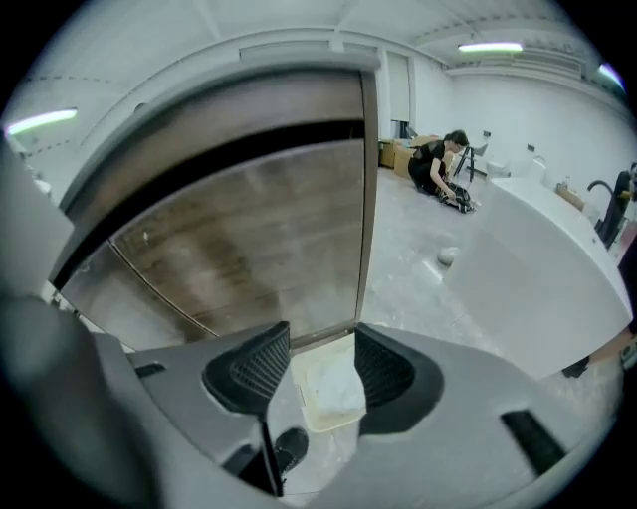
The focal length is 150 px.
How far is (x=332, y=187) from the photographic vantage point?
0.594 ft

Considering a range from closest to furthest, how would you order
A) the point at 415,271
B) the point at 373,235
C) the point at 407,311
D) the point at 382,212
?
the point at 407,311 → the point at 415,271 → the point at 373,235 → the point at 382,212

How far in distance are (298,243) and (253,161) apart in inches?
4.75

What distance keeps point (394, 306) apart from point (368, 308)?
13.3cm

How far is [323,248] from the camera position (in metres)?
0.237

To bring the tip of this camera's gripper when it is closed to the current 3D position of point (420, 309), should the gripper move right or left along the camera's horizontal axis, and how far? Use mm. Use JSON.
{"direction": "right", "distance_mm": 513}

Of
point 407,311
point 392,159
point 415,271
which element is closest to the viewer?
point 407,311

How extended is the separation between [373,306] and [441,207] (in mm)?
1435

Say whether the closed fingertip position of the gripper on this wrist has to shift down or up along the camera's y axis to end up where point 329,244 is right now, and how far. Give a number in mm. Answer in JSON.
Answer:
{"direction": "up", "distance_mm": 63}

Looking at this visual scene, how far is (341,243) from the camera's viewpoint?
0.795ft

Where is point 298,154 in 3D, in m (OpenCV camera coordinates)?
(-0.023, -0.104, 0.146)

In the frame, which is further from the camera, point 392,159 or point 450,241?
point 392,159

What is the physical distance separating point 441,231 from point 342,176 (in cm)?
132.2

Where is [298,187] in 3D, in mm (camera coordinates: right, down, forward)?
(-25, -74, 168)

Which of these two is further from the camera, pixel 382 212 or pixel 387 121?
pixel 387 121

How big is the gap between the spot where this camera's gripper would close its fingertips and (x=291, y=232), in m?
0.127

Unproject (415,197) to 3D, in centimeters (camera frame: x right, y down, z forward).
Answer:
(114.0, -63.1, 155.5)

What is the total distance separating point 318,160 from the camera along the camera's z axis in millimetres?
156

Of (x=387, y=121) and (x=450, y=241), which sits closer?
(x=450, y=241)

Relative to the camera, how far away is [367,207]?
0.708 ft

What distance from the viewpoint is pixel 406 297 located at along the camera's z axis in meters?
0.705

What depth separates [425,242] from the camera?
98.0 centimetres

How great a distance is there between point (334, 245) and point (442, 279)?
874 mm

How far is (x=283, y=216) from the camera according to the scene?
0.184 meters

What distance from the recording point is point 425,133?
268.0cm

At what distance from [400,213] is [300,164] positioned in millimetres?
1432

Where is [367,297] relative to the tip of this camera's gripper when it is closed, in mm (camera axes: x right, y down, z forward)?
(261, 196, 644)
